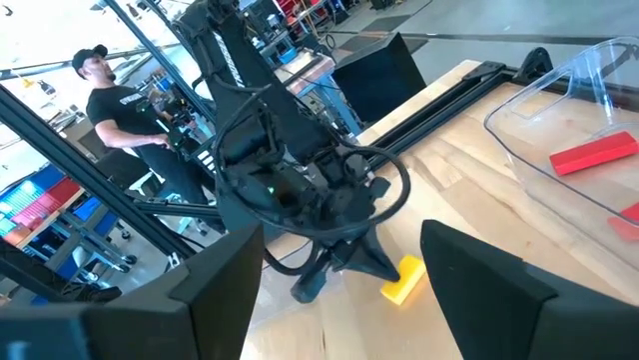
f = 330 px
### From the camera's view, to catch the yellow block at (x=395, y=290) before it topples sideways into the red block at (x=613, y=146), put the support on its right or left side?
Right.

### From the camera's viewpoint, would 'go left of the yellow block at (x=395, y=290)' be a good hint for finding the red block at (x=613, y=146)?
No.

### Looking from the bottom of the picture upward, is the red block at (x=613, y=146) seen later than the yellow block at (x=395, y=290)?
Yes.

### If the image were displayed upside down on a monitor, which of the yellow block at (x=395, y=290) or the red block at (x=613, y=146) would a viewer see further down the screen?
The red block.

